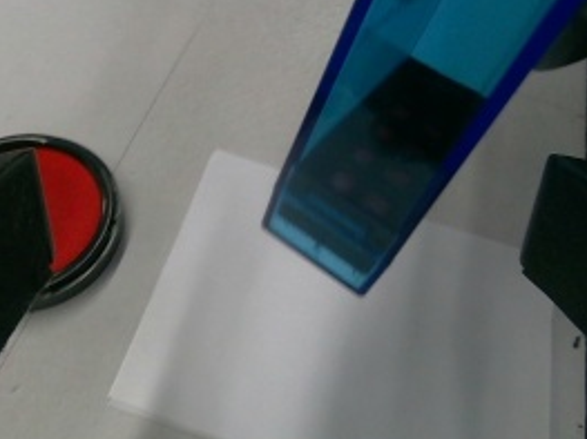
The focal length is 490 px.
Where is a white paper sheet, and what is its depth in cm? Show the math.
Pixel: (385, 386)
Opposite edges: (161, 277), (547, 404)
Size in pixels = √((547 − 161)² + (404 − 277)²) = 406 px
Real size ≈ 14.8 cm
Distance from the camera = focal length × real size / size in pixels = 490 × 14.8 / 406 = 17.9 cm
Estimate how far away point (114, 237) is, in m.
0.179
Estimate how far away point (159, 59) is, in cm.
23.1
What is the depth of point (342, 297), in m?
0.185
